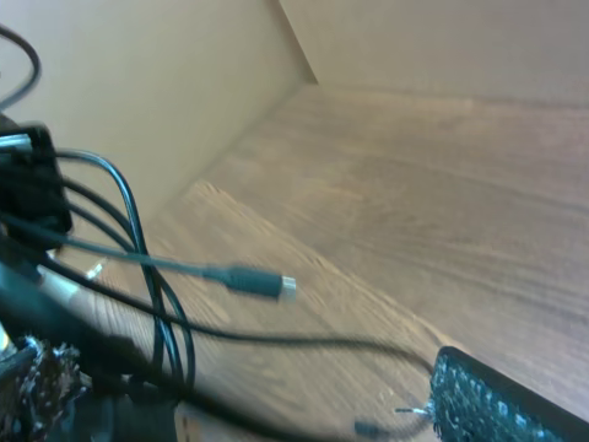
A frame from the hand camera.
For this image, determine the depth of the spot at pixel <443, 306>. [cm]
46.5
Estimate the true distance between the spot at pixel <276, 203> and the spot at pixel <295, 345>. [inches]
12.1
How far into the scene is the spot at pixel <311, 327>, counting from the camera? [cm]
52.6
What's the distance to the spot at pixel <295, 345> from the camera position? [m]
0.517
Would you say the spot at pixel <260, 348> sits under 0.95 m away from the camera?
yep
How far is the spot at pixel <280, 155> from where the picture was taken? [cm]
87.2
